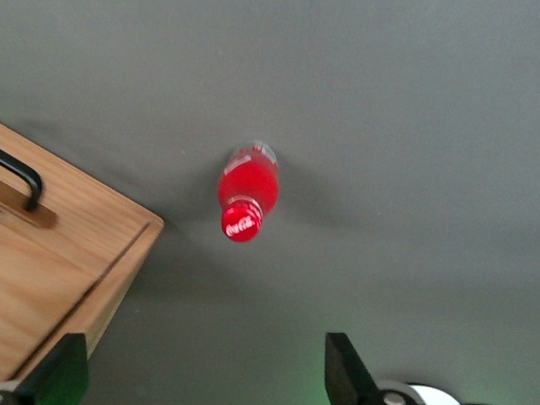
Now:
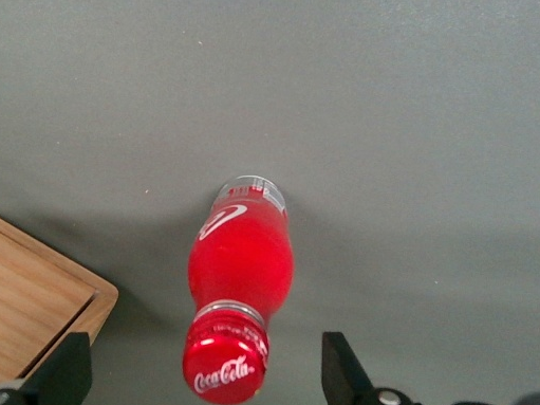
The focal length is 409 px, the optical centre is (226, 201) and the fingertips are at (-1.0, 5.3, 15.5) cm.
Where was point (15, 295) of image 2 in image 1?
[104, 216]
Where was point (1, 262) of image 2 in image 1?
[92, 197]
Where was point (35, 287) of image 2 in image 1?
[115, 213]
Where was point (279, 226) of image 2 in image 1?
[271, 171]
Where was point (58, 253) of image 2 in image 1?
[123, 195]
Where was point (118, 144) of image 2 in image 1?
[164, 120]
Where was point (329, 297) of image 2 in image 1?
[307, 223]
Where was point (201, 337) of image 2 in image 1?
[229, 210]
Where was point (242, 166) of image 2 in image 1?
[248, 135]
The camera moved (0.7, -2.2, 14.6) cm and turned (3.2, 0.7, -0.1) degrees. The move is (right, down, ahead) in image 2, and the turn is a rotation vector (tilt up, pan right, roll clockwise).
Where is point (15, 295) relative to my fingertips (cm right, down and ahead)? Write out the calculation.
Match in image 1: (104, 216)
Lens distortion: small
With the camera's turn undone = (104, 216) rotated by (-3.2, -0.7, 0.1) degrees = (98, 239)
Parallax in x = 98 - 15 = 83 px
Pixels from centre = 98 - 226 = -128 px
Depth = (focal length · move right - pixels from centre · move ahead) / parallax = (409 · 0.7 - (-128) · 14.6) / 83 = (286.3 - (-1868.8)) / 83 = 2155.1 / 83 = 26.0 cm
Right of the camera ≈ -13.6 cm
Down from the camera ≈ 6.1 cm
Offset = (right, down, depth) - fingertips = (-13.6, 6.1, 26.0) - (-1.0, 5.3, 15.5) = (-12.6, 0.8, 10.5) cm
Between the fingers? no
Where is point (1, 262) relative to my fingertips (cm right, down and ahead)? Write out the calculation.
Match in image 1: (92, 197)
Lens distortion: small
With the camera's turn undone = (92, 197) rotated by (-3.2, -0.7, 0.1) degrees = (86, 220)
Parallax in x = 86 - 1 = 85 px
Pixels from centre = 86 - 226 = -140 px
Depth = (focal length · move right - pixels from centre · move ahead) / parallax = (409 · 0.7 - (-140) · 14.6) / 85 = (286.3 - (-2044)) / 85 = 2330.3 / 85 = 27.4 cm
Right of the camera ≈ -15.3 cm
Down from the camera ≈ 4.2 cm
Offset = (right, down, depth) - fingertips = (-15.3, 4.2, 27.4) - (-1.0, 5.3, 15.5) = (-14.3, -1.1, 11.9) cm
Between the fingers? no
